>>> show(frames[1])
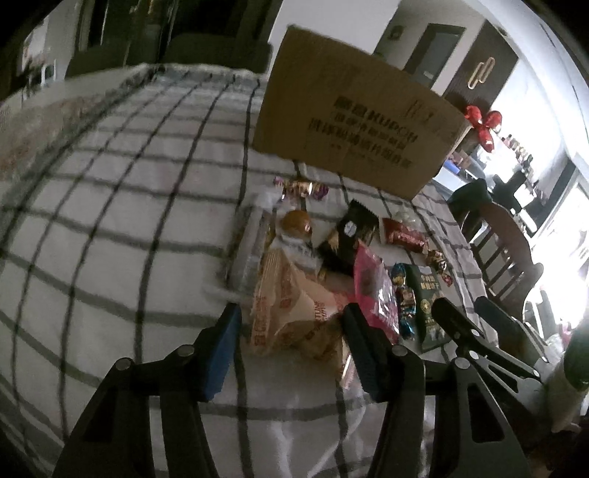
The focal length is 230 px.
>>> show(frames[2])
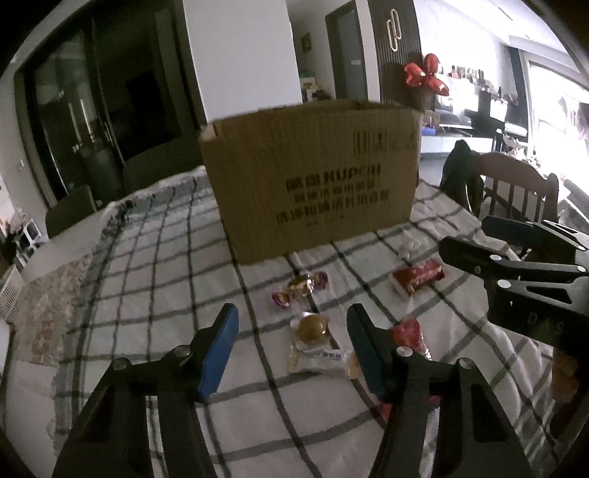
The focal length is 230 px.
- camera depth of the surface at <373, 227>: 27.0cm.
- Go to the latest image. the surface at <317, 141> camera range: 18.3cm.
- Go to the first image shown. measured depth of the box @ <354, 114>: 19.4cm.
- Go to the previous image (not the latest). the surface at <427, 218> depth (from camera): 28.2cm.
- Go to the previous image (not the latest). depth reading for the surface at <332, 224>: 20.8cm.
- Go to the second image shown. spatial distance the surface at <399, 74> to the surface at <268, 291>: 273.7cm.
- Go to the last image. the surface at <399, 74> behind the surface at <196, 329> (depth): 150.8cm.
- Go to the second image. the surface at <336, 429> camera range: 12.1cm.
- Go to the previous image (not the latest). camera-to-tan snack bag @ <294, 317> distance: 9.7cm.
